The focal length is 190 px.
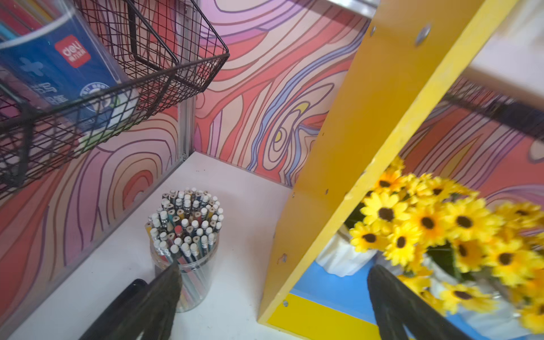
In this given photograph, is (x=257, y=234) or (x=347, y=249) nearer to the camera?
(x=347, y=249)

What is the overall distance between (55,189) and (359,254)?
0.433 meters

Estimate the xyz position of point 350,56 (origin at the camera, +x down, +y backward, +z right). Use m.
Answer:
(-0.238, -0.436, 0.177)

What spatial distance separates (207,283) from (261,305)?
0.101 metres

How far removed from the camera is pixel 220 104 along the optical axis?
1.769 feet

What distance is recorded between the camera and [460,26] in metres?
0.089

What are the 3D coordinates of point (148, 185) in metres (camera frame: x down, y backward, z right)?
(0.044, -0.494, -0.325)

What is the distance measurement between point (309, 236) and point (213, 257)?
0.468ft

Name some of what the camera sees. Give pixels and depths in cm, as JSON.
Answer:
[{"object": "pot", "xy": [341, 259], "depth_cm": 25.0}]

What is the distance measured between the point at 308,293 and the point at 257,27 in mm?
499

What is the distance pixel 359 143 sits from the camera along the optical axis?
157 millimetres

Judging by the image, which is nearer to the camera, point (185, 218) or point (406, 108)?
point (406, 108)

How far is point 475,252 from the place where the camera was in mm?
191

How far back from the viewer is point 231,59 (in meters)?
0.478

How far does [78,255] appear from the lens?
0.333 metres

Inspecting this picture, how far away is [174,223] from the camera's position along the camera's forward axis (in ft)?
0.690

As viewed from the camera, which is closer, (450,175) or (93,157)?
(93,157)

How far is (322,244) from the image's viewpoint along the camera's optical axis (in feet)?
0.604
